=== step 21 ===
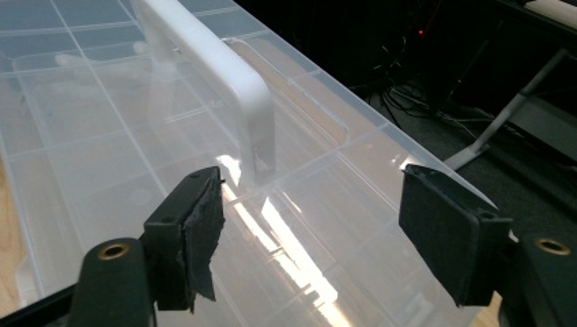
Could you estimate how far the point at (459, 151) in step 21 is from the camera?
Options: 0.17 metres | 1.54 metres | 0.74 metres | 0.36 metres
1.54 metres
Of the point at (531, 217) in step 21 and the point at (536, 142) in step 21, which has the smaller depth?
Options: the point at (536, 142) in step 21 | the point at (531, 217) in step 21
the point at (531, 217) in step 21
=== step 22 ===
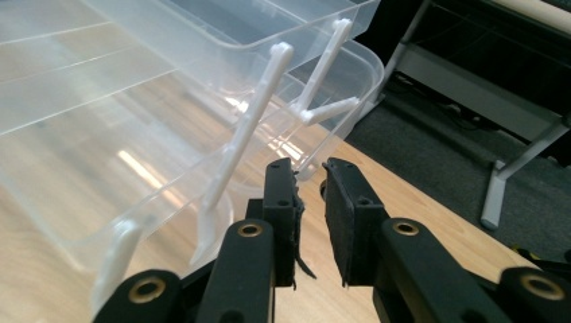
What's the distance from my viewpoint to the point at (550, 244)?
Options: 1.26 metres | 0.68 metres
1.26 metres
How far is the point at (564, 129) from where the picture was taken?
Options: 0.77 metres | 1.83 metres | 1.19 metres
1.19 metres
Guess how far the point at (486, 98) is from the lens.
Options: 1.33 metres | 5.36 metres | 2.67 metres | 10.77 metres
1.33 metres
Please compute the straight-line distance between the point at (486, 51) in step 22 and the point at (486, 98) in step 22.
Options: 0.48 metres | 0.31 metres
0.31 metres
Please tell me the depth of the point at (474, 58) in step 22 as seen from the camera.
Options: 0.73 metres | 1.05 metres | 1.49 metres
1.49 metres
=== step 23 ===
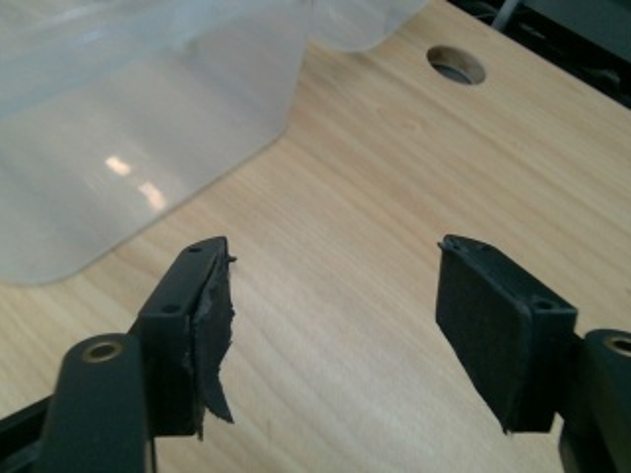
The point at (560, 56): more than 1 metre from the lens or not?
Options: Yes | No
Yes
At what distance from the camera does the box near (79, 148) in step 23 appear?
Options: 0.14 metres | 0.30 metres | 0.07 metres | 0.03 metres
0.14 metres
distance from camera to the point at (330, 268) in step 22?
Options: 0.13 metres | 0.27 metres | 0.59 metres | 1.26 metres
0.27 metres
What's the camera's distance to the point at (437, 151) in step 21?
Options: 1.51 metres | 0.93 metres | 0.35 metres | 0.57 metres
1.51 metres
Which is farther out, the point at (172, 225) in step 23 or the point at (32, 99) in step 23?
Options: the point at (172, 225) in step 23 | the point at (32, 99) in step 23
the point at (172, 225) in step 23
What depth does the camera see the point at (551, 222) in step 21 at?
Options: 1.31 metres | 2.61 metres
1.31 metres
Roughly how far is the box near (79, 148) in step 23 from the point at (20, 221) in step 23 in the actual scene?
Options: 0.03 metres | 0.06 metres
0.03 metres
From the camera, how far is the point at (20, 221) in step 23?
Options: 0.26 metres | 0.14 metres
0.14 metres
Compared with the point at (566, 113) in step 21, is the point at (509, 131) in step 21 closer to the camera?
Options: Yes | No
No
